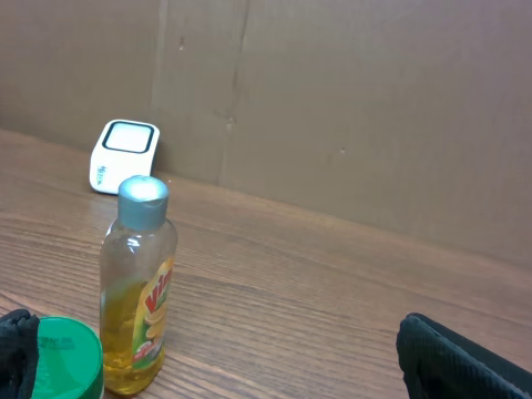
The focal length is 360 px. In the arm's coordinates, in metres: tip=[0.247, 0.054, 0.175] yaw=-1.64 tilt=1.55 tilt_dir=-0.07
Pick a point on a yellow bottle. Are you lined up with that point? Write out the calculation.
Yellow bottle: at (142, 236)
Where the gripper would land if lowered straight down: below the picture
Offset right in the picture ≈ -0.044 m
Offset up in the picture ≈ 0.119 m
Picture right, in the arm's axes = (cos(yaw), sin(yaw)) = (cos(-1.64), sin(-1.64)) = (-0.069, -0.998)
Picture up, in the arm's axes = (-sin(yaw), cos(yaw)) = (0.998, -0.069)
Move = offset right × picture right + offset up × picture up = -0.044 × (-0.069, -0.998) + 0.119 × (0.998, -0.069) = (0.122, 0.036) m
New position = tip + move = (0.247, 0.054) + (0.122, 0.036) = (0.369, 0.090) m
Length of the move = √(0.122² + 0.036²) = 0.127 m
Lined up (within 0.02 m)? 0.127 ≥ 0.02, so no
